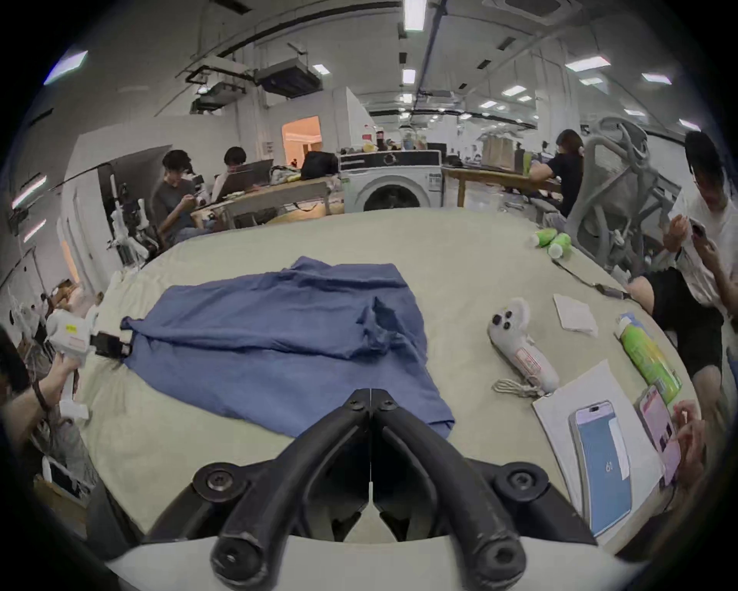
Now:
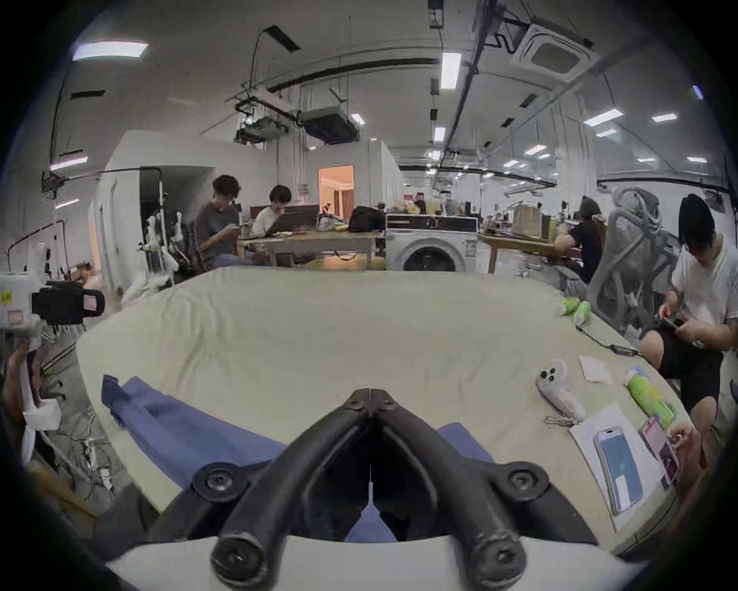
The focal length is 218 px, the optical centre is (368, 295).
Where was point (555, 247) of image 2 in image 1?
[530, 179]
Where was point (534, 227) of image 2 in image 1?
[506, 158]
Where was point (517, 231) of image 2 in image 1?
[487, 163]
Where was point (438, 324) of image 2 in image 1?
[375, 263]
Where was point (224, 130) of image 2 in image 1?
[179, 105]
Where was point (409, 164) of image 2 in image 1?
[379, 109]
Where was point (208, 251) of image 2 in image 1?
[168, 230]
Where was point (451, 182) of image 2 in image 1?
[426, 125]
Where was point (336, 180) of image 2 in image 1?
[302, 133]
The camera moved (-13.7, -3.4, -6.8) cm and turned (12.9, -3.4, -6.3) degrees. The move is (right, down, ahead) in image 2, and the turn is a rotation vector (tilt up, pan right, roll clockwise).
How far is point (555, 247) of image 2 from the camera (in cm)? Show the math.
Match in image 1: (530, 179)
Lens distortion: too large to triangulate
Depth ~ 106.2 cm
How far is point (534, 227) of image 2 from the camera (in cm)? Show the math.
Match in image 1: (506, 158)
Lens distortion: too large to triangulate
Depth ~ 110.2 cm
